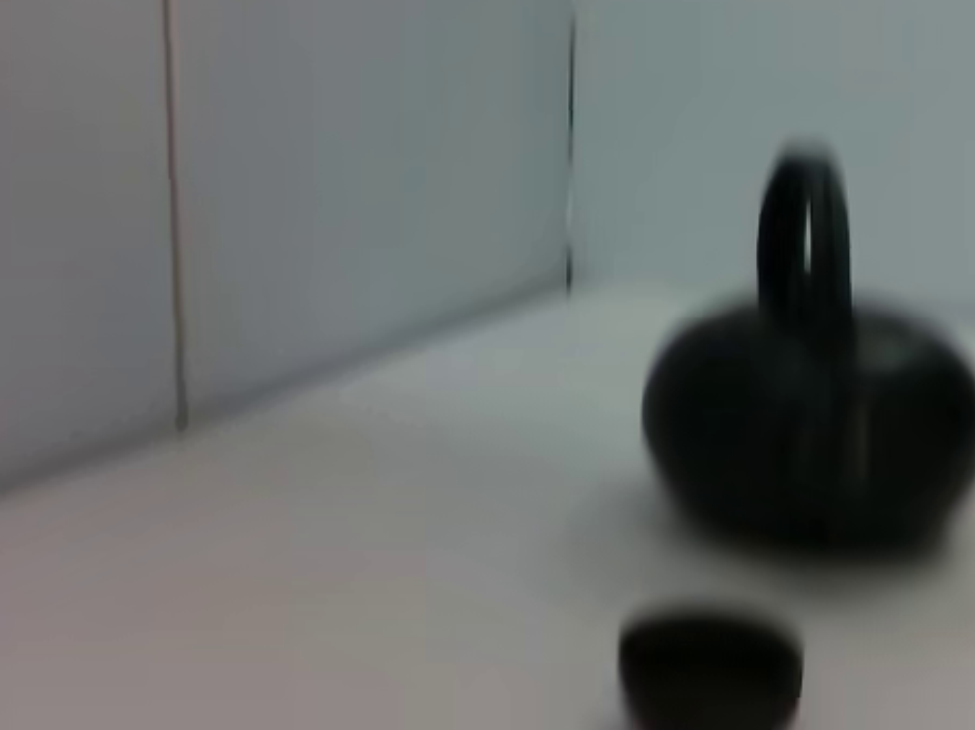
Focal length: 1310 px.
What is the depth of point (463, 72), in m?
0.843
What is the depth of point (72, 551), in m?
0.506
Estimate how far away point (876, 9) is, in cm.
87.0
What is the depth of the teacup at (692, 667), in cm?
34.9
